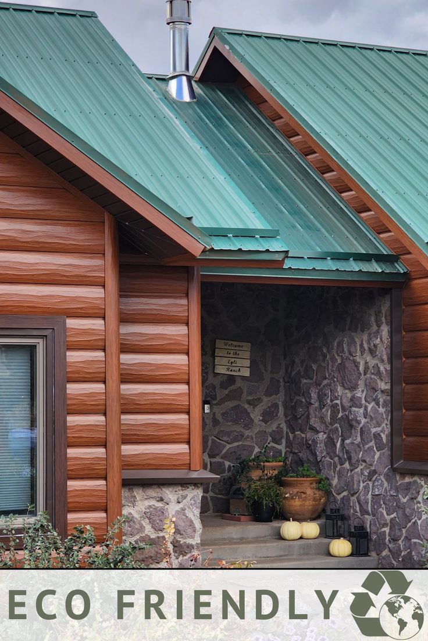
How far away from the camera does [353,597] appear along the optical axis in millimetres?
6500

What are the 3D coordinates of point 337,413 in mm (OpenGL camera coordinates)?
(1455, -1099, -11031)

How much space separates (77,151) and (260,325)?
5.44m

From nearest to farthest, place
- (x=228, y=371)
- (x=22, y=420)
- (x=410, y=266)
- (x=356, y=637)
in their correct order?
1. (x=356, y=637)
2. (x=22, y=420)
3. (x=410, y=266)
4. (x=228, y=371)

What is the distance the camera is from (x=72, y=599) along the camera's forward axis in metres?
5.80

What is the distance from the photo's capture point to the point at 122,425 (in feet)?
28.1

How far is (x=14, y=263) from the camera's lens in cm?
757

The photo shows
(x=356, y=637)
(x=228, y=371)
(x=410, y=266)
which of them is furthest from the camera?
(x=228, y=371)

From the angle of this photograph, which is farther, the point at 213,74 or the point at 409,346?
the point at 213,74

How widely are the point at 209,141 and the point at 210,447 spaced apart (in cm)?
382

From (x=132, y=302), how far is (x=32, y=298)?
1350 mm

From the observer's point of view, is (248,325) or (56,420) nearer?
(56,420)

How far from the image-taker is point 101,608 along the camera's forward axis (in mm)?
5836

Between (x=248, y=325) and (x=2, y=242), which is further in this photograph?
(x=248, y=325)

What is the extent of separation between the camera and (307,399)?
460 inches

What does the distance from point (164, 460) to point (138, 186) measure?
8.65ft

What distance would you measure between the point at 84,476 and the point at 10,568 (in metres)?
1.36

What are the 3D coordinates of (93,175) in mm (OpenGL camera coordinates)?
(-936, 1125, -7262)

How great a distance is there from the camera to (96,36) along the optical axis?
10.8 m

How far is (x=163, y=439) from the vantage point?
8609 millimetres

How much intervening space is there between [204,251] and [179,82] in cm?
521

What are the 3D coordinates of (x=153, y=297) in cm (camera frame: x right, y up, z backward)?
(-57, 21, -873)

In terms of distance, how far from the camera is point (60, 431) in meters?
7.50
